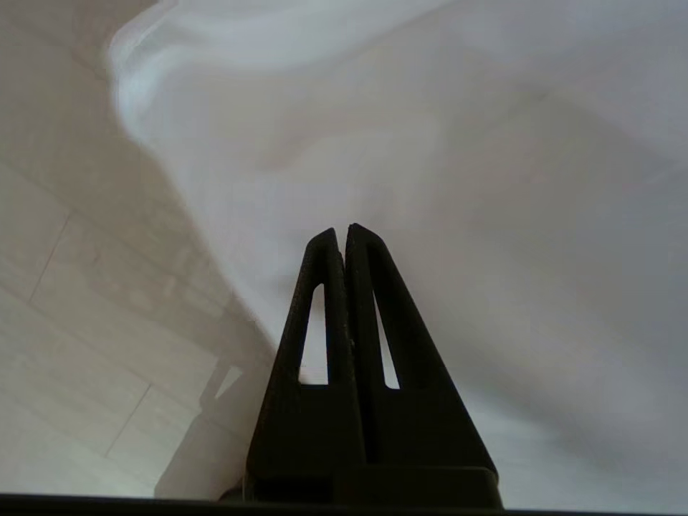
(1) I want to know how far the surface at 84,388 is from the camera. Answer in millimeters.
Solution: about 796 millimeters
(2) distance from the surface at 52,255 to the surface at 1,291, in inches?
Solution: about 5.2 inches
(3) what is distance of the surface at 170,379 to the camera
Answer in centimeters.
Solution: about 77.4 centimeters
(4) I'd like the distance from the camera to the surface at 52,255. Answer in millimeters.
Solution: about 720 millimeters
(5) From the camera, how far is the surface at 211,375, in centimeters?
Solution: about 76.5 centimeters
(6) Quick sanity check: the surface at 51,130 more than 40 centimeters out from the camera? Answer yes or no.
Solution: yes
